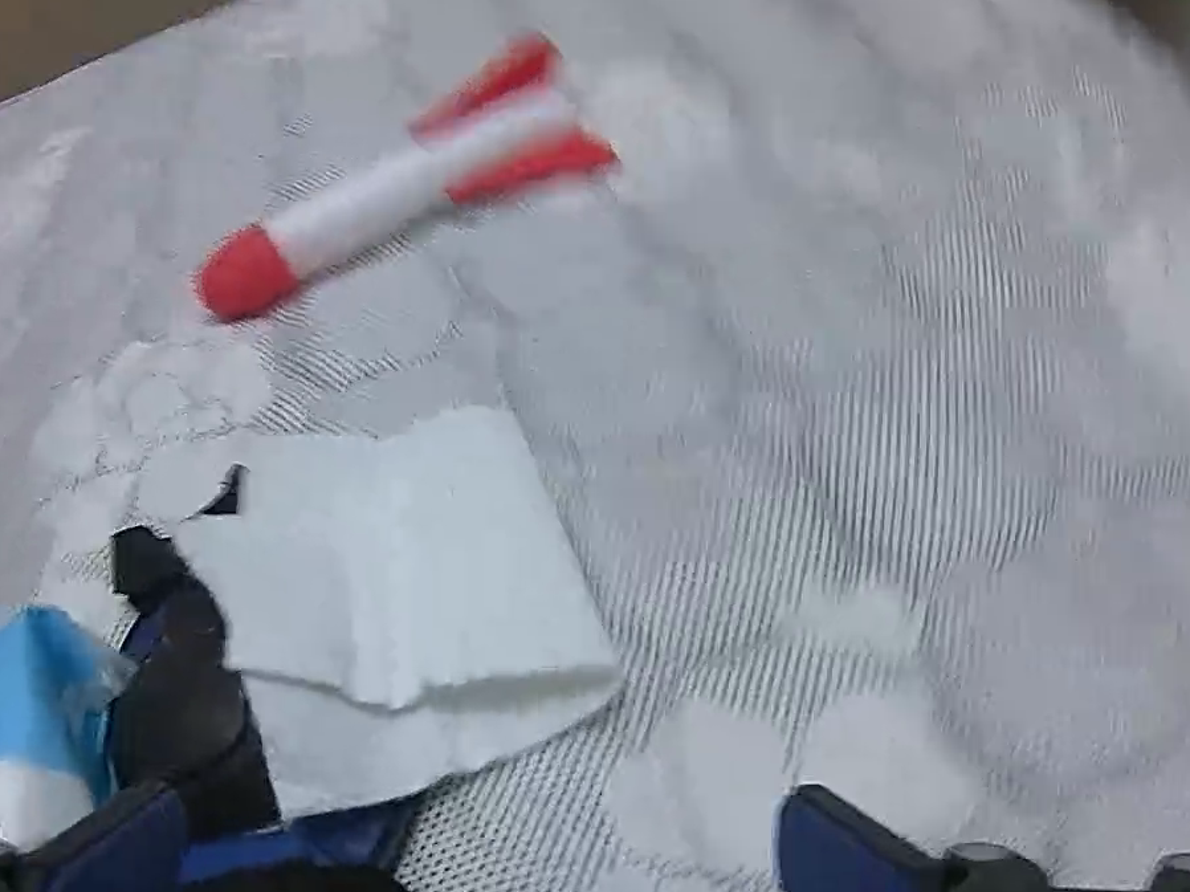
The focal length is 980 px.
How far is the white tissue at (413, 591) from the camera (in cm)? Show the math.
Real size ~ 9.8 cm
Edge pixels: (226, 666), (565, 531)
Apparent size = sqrt((565 - 226)**2 + (666 - 531)**2) = 365 px
Distance from the camera = focal length * real size / apparent size = 980 * 9.8 / 365 = 26.3 cm
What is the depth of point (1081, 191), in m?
0.299
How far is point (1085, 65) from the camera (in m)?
0.329
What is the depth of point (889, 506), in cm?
24.9
